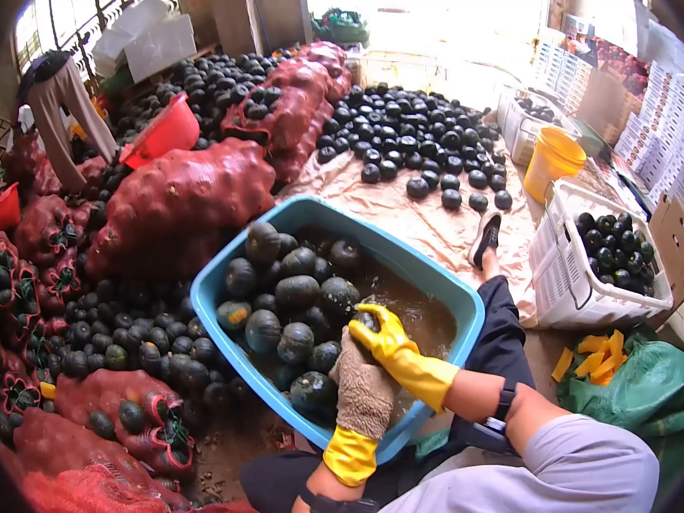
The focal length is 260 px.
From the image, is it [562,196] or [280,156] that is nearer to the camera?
[562,196]

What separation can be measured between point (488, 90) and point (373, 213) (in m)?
1.357

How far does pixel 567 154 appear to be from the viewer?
0.841m

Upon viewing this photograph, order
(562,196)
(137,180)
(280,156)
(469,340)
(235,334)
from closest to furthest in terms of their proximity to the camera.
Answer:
(469,340) < (235,334) < (562,196) < (137,180) < (280,156)

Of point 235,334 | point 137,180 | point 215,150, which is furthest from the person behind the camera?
point 215,150

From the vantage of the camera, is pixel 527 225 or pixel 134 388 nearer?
pixel 134 388

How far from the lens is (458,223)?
1.021 meters

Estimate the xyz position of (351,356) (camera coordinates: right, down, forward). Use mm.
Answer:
(14, 159, 400)

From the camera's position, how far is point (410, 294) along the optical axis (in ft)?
2.105

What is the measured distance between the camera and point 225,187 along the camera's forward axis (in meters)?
0.892

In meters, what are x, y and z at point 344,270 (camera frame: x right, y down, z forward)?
(0.008, 0.037, 0.688)

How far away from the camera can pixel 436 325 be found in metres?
0.582

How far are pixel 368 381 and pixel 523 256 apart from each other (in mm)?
895

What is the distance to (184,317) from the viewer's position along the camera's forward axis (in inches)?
35.70

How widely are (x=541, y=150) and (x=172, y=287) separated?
173.1 cm

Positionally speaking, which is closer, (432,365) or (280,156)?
(432,365)

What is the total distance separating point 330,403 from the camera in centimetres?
44.7

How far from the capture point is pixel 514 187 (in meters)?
1.099

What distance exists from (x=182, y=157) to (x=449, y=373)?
1112 mm

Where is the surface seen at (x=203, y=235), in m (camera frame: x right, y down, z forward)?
(-0.532, -0.080, 0.907)

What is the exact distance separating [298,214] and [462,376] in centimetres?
59.5

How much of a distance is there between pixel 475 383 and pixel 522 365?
0.922 ft

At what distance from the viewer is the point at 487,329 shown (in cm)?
60.0
